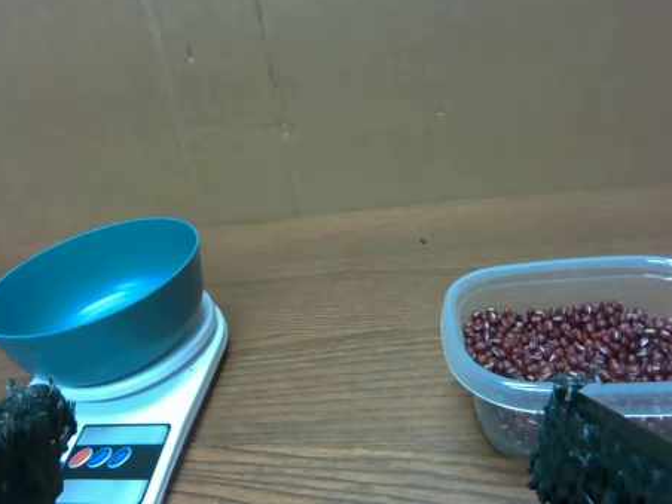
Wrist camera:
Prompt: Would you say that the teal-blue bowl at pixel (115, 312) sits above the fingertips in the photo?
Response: Yes.

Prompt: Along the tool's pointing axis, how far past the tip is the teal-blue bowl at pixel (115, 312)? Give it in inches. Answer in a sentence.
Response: Along the tool axis, the teal-blue bowl at pixel (115, 312) sits beyond the tool tip by 7.2 in.

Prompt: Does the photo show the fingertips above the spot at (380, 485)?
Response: Yes.

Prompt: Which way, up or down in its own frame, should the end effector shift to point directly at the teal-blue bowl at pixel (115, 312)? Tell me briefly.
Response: Go down.

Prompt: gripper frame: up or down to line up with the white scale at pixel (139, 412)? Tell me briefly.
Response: Move down.

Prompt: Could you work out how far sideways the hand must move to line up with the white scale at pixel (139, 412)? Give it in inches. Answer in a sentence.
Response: The off-center distance of the white scale at pixel (139, 412) from the gripper centerline is 4.8 in to the left.

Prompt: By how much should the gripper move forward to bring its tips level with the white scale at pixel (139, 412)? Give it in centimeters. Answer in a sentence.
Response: Only counting the approach direction, the white scale at pixel (139, 412) is forward of the fingertip plane by 18.0 cm.

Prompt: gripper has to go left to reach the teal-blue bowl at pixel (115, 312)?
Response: yes

